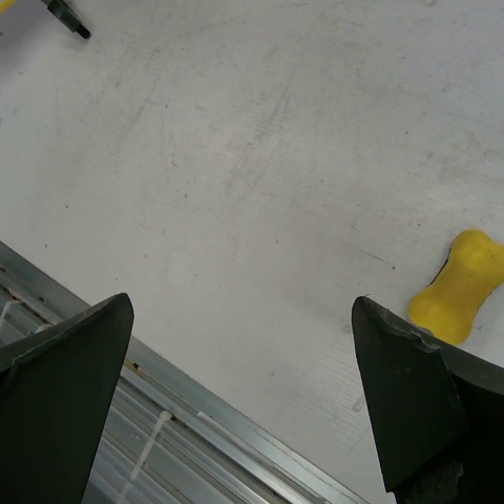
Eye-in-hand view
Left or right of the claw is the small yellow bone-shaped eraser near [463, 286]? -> right
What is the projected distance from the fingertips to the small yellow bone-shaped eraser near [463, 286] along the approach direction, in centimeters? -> ~6.8 centimeters
